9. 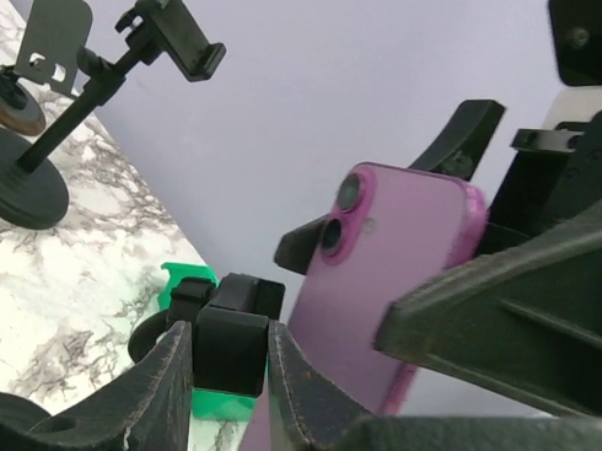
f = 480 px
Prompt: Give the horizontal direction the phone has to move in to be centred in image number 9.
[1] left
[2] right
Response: 1

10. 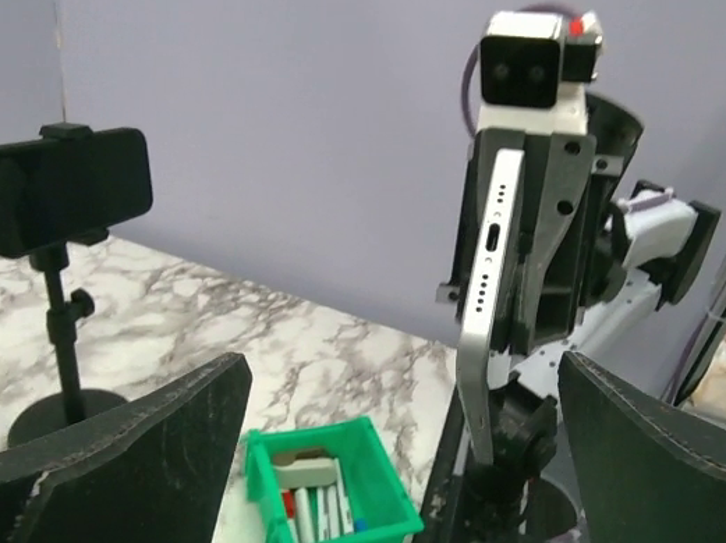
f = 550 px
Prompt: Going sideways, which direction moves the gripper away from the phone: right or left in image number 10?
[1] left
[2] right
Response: 2

